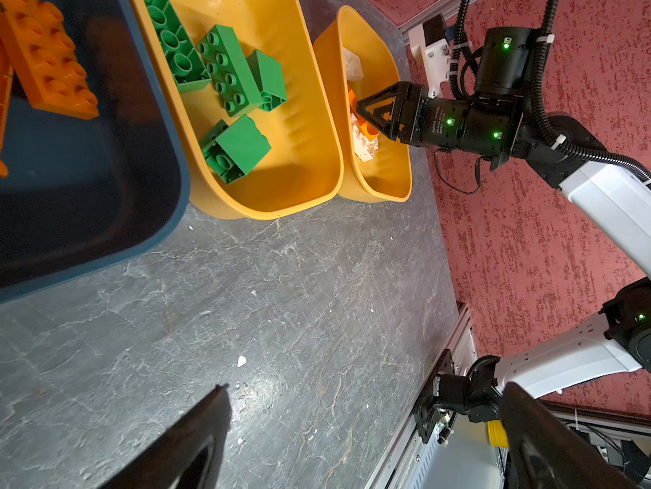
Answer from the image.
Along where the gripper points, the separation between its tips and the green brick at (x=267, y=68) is 26.2 cm.
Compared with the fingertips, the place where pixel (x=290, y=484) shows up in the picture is lower.
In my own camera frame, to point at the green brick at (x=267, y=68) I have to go up.
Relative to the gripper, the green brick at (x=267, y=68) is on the left.
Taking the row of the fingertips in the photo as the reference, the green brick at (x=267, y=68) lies above it.
